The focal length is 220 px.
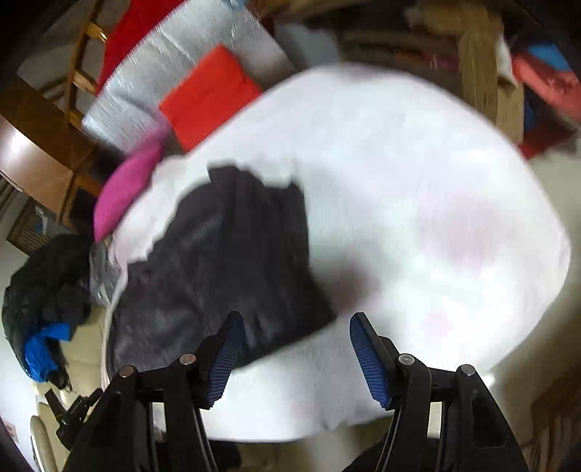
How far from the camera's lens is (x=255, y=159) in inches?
14.66

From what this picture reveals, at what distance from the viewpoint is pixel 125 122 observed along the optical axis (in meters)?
0.70

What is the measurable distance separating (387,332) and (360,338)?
0.07 meters

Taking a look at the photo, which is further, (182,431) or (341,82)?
(341,82)

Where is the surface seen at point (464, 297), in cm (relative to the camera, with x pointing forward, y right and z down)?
(13.0, 12.7, 3.1)

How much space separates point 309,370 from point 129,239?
2.808 feet

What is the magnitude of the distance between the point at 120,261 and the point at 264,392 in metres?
0.91

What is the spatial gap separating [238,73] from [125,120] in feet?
2.03

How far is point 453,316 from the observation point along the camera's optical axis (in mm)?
130

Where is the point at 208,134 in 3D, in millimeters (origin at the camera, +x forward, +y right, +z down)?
(687, -312, -444)

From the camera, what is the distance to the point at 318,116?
0.33 meters

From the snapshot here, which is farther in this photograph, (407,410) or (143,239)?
(143,239)

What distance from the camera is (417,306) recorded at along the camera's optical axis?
149mm

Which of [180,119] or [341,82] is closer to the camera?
[341,82]

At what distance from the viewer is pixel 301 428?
0.529ft

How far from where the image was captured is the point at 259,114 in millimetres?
491

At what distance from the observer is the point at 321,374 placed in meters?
0.17
